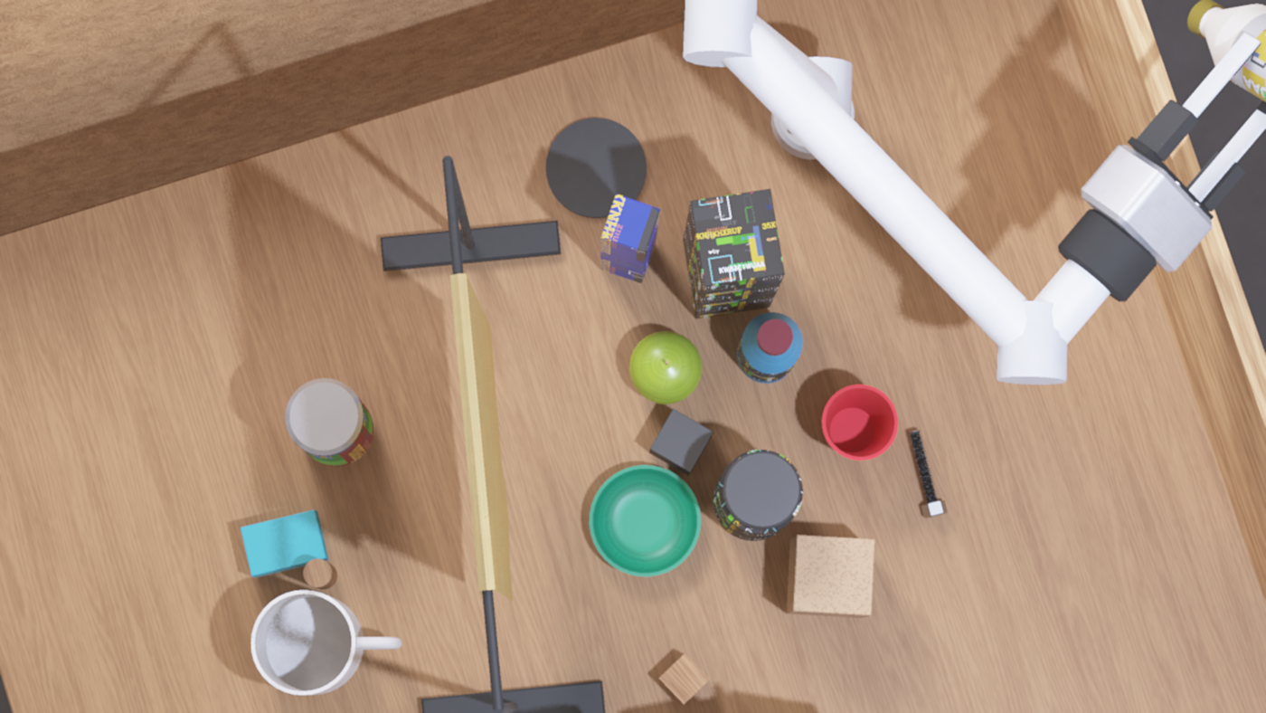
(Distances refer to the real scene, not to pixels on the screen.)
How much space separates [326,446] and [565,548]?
0.25m

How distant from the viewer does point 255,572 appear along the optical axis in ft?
7.93

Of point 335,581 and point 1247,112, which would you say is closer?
point 335,581

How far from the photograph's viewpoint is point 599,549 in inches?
95.81

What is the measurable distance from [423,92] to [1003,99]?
2.568 ft

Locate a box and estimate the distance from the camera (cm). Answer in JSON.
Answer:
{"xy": [830, 576], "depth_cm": 237.0}

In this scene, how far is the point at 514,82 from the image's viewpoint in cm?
250.5

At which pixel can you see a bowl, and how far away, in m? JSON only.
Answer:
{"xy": [645, 520], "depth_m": 2.455}

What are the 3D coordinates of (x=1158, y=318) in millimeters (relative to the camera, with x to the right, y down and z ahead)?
(474, -35, 2488)

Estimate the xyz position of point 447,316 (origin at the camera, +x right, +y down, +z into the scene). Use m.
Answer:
(-0.167, -0.036, 2.479)

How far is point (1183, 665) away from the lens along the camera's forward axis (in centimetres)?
245.1

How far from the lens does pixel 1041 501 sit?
2467 mm

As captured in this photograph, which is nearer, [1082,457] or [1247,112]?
[1082,457]

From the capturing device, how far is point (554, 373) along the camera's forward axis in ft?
8.12

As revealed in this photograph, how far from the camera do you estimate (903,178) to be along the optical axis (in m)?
2.17

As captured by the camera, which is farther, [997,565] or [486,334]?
[997,565]

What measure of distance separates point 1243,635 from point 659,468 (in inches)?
21.27

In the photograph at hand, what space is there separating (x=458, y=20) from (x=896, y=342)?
608 millimetres

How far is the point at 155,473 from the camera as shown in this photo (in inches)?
96.76
